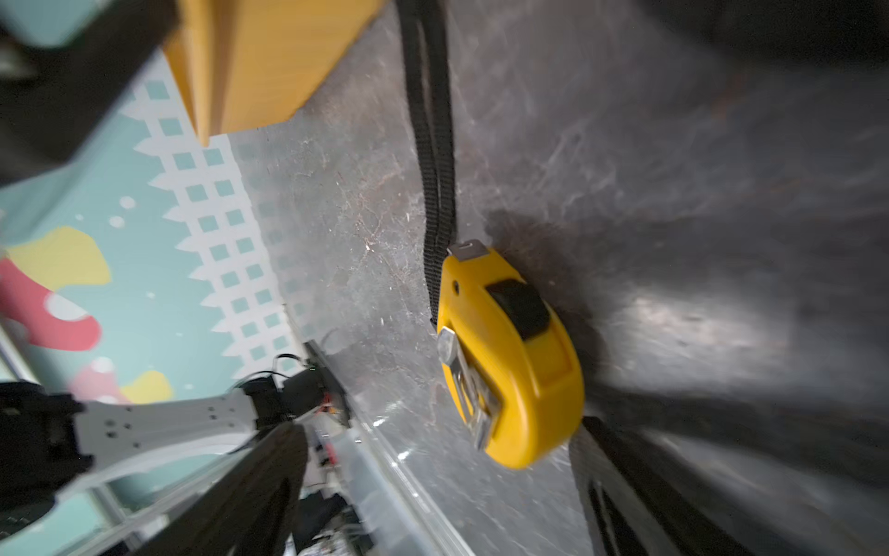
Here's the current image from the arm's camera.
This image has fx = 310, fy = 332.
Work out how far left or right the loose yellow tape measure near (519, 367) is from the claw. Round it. 2 centimeters right
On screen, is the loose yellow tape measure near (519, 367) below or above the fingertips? above
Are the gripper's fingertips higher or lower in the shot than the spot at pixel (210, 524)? higher
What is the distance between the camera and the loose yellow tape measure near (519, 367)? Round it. 7 centimeters
